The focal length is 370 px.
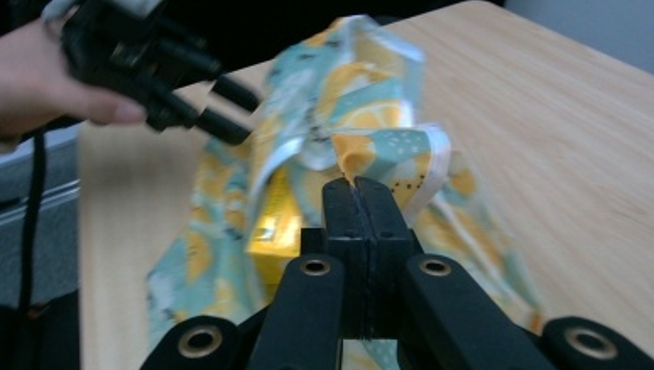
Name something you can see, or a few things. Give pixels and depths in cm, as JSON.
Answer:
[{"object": "yellow box", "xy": [274, 225], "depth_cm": 16.5}]

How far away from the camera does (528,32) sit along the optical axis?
1.603ft

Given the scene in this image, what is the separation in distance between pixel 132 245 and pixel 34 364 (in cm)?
12.5

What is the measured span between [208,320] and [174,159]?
1.092 ft

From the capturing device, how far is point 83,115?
250 millimetres

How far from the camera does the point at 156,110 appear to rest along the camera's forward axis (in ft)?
0.862

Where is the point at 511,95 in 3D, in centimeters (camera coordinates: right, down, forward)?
(19.9, -9.7, 39.9)

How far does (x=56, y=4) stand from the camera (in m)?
0.226

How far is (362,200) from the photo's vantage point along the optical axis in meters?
0.098

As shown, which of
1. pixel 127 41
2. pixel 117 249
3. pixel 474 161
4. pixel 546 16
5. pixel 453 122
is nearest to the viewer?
pixel 127 41

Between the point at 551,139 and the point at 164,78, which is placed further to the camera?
the point at 551,139

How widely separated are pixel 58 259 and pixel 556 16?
1.837 m

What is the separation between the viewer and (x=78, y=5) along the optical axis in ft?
0.745

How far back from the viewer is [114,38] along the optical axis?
0.231m

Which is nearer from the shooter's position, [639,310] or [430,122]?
[639,310]

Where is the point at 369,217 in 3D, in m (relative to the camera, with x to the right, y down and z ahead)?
(0.010, 0.008, 0.090)

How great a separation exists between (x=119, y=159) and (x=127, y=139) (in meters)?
0.032

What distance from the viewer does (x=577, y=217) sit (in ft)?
0.942
